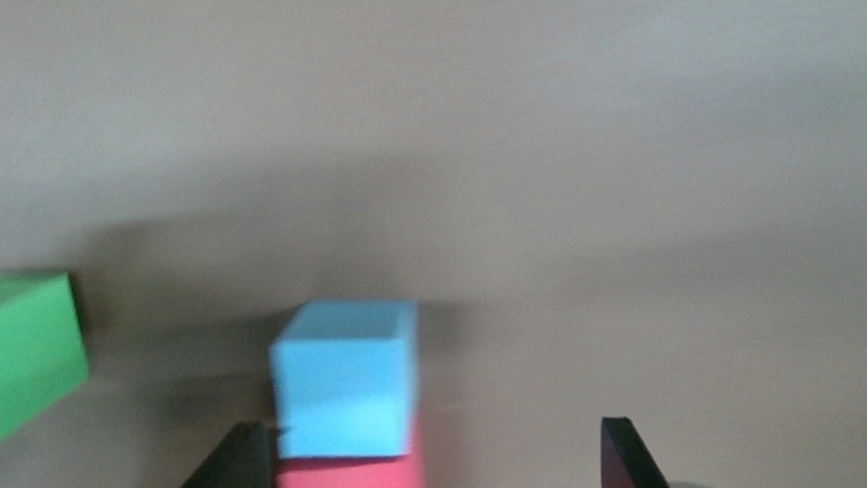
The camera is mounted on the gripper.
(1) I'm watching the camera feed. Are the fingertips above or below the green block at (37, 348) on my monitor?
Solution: below
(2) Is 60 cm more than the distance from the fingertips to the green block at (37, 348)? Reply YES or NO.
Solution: YES
